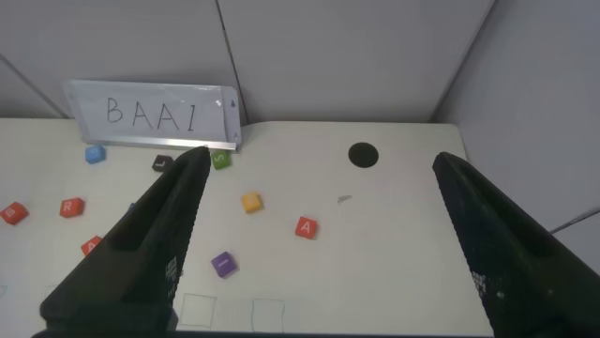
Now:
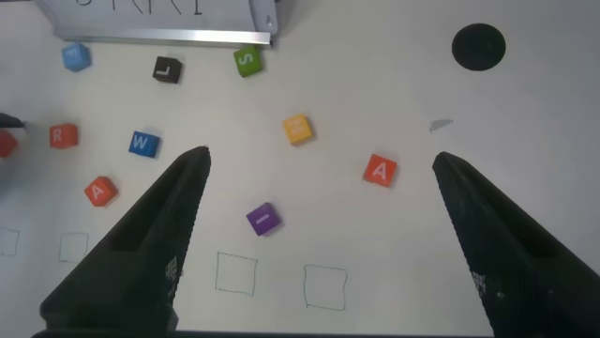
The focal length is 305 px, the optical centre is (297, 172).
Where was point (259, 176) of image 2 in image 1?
[222, 234]
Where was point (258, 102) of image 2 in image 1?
[225, 185]
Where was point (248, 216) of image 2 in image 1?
[212, 261]
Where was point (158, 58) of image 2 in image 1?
[158, 156]
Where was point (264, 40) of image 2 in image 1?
[232, 147]
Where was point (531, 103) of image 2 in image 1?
[397, 186]
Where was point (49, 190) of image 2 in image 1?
[47, 249]
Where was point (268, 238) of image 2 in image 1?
[226, 279]
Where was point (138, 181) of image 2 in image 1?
hidden
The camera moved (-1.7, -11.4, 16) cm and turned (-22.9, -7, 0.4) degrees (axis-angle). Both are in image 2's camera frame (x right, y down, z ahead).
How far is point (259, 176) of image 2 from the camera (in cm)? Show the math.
Same point in image 1: (222, 234)
Lens distortion: small
Without the rotation = (222, 234) rotated by (22.9, 7, -0.4) degrees = (261, 111)
Shift in y = 111 - 176 = -65 px
Pixels from centre = 111 - 172 = -61 px
Depth = (focal length × move down - pixels from centre × move ahead) / shift = (305 × (-11.4) - (-61) × 16) / (-65) = (-3477 - (-976)) / (-65) = -2501 / (-65) = 38.5 cm
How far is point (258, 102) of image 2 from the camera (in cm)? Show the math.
Same point in image 1: (225, 185)
Lens distortion: small
Without the rotation = (225, 185) rotated by (22.9, 7, -0.4) degrees = (260, 60)
Shift in y = 60 - 102 = -42 px
Pixels from centre = 60 - 172 = -112 px
Depth = (focal length × move down - pixels from centre × move ahead) / shift = (305 × (-11.4) - (-112) × 16) / (-42) = (-3477 - (-1792)) / (-42) = -1685 / (-42) = 40.1 cm
